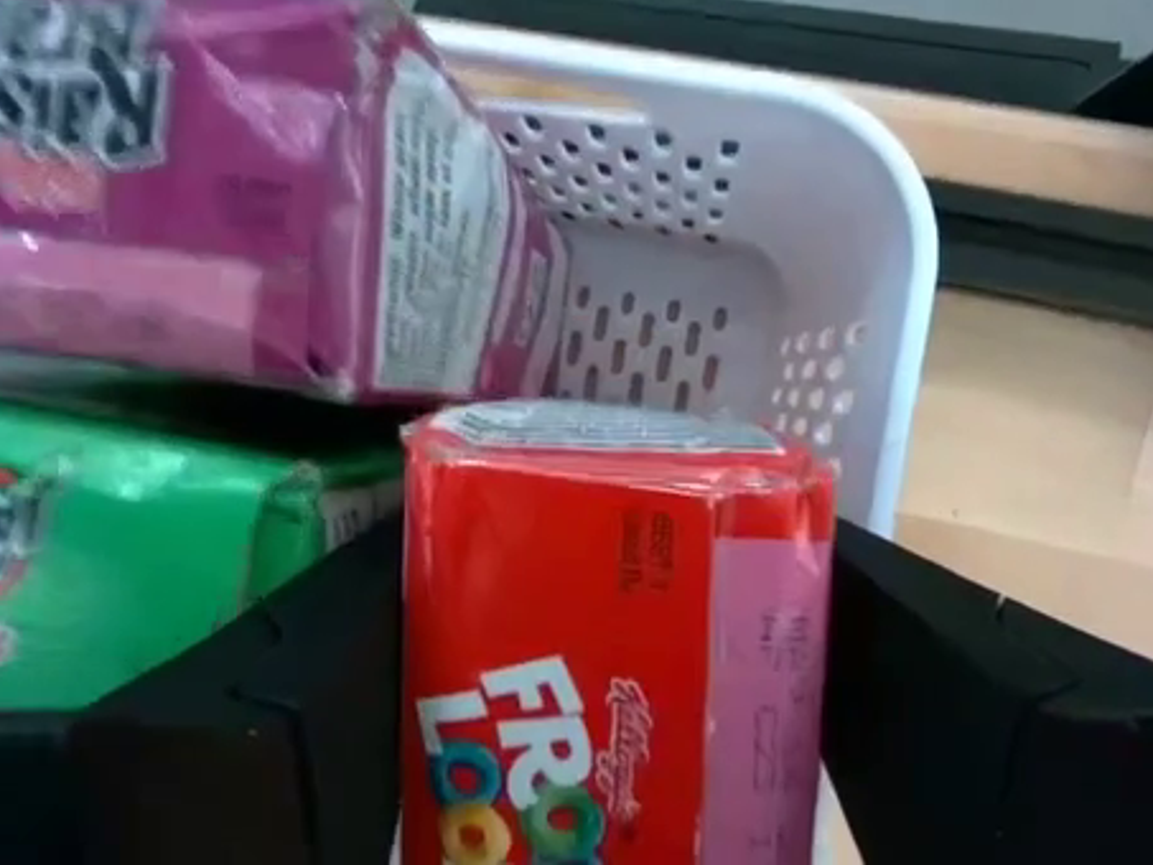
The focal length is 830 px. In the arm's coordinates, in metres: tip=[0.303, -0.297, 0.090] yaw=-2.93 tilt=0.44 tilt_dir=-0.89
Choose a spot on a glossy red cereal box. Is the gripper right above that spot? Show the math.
Glossy red cereal box: pixel (612, 624)
Where the gripper would land: (623, 547)
Error right in the picture ≈ 0.004 m
Error up in the picture ≈ -0.002 m
Picture right, in the arm's axes = (cos(yaw), sin(yaw)) = (cos(-2.93), sin(-2.93)) = (-0.978, -0.210)
Picture up, in the arm's axes = (-sin(yaw), cos(yaw)) = (0.210, -0.978)
Move = error right × picture right + error up × picture up = 0.004 × (-0.978, -0.210) + (-0.002) × (0.210, -0.978) = (-0.004, 0.001) m
Goal = tip + move = (0.303, -0.297) + (-0.004, 0.001) = (0.299, -0.296) m
Distance to move = √((-0.004)² + 0.001²) = 0.004 m
Lined up (within 0.02 m)? 0.004 < 0.02, so yes
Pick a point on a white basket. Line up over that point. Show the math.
White basket: pixel (800, 230)
Where the gripper would land: (623, 547)
Error right in the picture ≈ 0.028 m
Error up in the picture ≈ 0.055 m
Picture right, in the arm's axes = (cos(yaw), sin(yaw)) = (cos(-2.93), sin(-2.93)) = (-0.978, -0.210)
Picture up, in the arm's axes = (-sin(yaw), cos(yaw)) = (0.210, -0.978)
Move = error right × picture right + error up × picture up = 0.028 × (-0.978, -0.210) + 0.055 × (0.210, -0.978) = (-0.016, -0.060) m
Goal = tip + move = (0.303, -0.297) + (-0.016, -0.060) = (0.287, -0.357) m
Distance to move = √((-0.016)² + (-0.060)²) = 0.062 m
Lined up already (within 0.02 m)? 0.062 ≥ 0.02, so no
